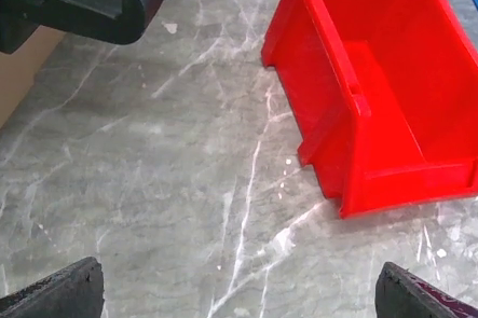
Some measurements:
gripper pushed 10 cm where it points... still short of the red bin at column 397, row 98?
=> Yes.
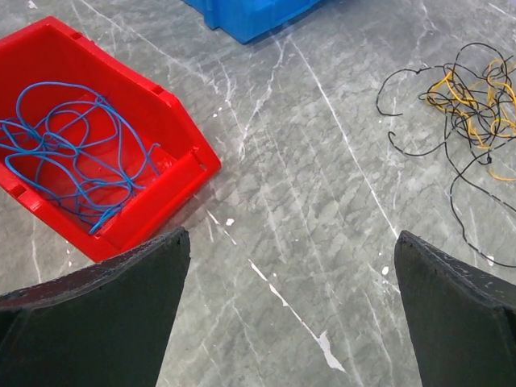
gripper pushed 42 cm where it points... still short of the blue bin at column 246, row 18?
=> No.
